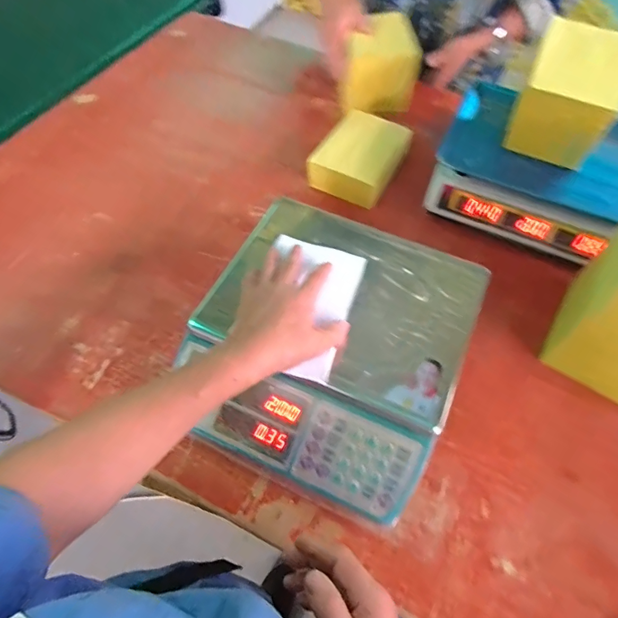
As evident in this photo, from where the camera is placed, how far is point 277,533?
18.10 inches

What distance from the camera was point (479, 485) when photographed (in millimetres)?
470

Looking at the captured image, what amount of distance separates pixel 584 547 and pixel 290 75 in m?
1.14

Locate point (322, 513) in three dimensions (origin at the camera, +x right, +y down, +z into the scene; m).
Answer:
(0.016, 0.225, 0.459)

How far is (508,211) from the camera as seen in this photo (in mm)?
622

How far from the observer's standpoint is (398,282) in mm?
512

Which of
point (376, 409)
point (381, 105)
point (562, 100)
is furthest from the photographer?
point (381, 105)

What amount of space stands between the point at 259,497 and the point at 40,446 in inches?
9.10

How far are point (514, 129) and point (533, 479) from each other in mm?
484

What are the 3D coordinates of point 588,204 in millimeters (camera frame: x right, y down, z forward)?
(397, -148, 575)

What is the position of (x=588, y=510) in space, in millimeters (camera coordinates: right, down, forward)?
(318, 229, 455)

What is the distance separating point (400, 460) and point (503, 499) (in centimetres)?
14.5

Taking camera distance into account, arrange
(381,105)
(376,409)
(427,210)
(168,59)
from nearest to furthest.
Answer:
(376,409)
(427,210)
(381,105)
(168,59)

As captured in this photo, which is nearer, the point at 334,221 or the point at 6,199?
the point at 334,221

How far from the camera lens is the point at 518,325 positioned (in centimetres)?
57.5

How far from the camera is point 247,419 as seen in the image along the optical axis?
1.531 ft

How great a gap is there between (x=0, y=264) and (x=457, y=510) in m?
0.75

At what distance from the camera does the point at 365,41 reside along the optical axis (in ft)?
2.44

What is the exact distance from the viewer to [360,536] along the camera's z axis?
17.51 inches

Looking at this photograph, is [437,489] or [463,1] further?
[463,1]

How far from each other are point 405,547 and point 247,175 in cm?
61.1

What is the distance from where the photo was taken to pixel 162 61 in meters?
0.90

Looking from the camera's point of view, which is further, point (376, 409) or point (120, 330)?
point (120, 330)
